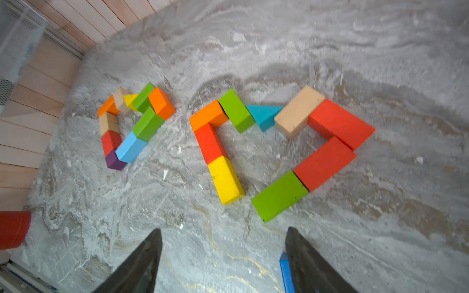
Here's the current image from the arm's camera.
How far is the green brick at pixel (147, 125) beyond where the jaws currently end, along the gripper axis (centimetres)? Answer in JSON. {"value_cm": 25.1}
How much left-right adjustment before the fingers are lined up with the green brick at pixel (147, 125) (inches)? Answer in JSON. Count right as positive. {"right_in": -6.3}
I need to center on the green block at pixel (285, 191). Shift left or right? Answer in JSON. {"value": "right"}
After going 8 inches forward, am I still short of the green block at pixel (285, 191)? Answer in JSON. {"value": false}
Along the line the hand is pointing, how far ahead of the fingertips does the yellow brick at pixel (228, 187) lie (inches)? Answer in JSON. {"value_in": 4.4}
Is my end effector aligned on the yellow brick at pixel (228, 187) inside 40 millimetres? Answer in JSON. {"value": false}
